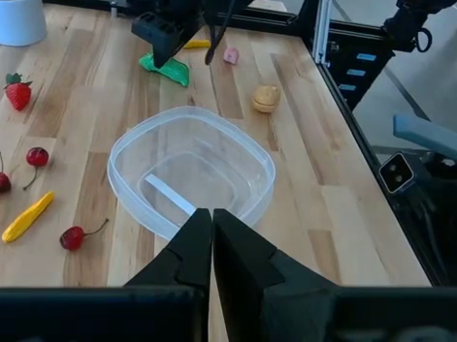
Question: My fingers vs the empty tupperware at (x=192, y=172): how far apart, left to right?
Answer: left by 0.5 centimeters

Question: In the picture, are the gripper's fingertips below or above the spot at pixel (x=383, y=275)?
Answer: above

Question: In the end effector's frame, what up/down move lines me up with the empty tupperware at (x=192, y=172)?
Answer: down by 8.7 centimeters

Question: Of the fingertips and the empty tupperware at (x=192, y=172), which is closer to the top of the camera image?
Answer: the empty tupperware at (x=192, y=172)

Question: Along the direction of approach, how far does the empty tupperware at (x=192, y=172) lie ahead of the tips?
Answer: roughly 28.8 centimeters

